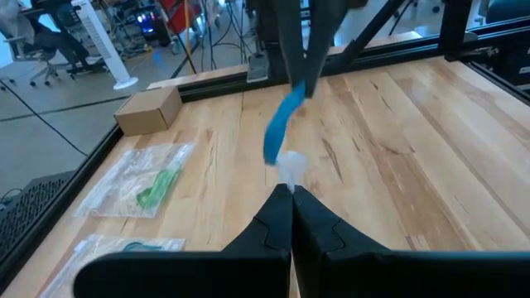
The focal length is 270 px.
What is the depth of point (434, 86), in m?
0.485
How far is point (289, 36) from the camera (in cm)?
12.5
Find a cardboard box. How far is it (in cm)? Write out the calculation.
Position in the image: (148, 109)
Edges: (114, 118), (182, 105)
Size in the image = sqrt((182 - 114)^2 + (118 - 105)^2) = 69 px
Actual size: about 14.6 cm
Distance = focal length * actual size / size in the image = 270 * 14.6 / 69 = 57.1 cm
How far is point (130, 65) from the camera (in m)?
3.772
